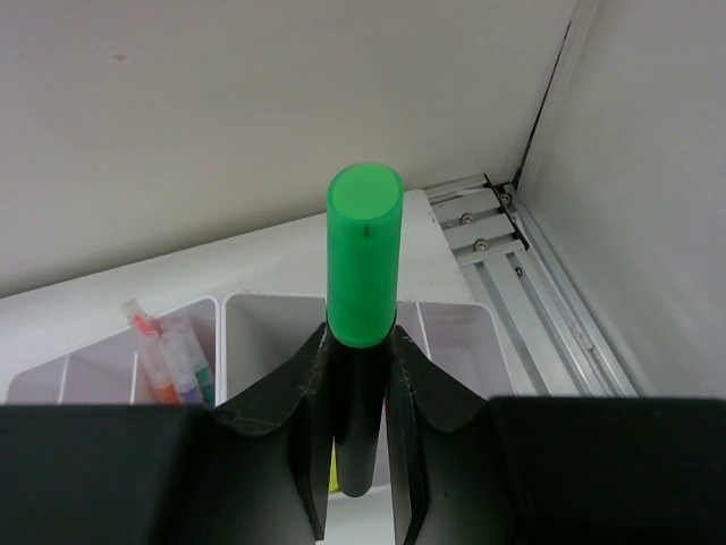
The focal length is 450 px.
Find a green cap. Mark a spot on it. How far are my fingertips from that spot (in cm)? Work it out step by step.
Where the fingertips would meet: pixel (359, 333), depth ≈ 14.9 cm
Green cap: pixel (366, 192), depth ≈ 8.9 cm
Forward = object depth − fingertip depth = 8.9 − 14.9 = -6.0 cm
Right of the fingertips ≈ 0.2 cm
Down from the fingertips ≈ -3.6 cm
Distance = √(forward² + right² + down²) = √((-6.0)² + 0.2² + (-3.6)²) = 7.0 cm
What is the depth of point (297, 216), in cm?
39.6
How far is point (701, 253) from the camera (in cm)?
27.1
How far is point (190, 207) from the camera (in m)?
0.347
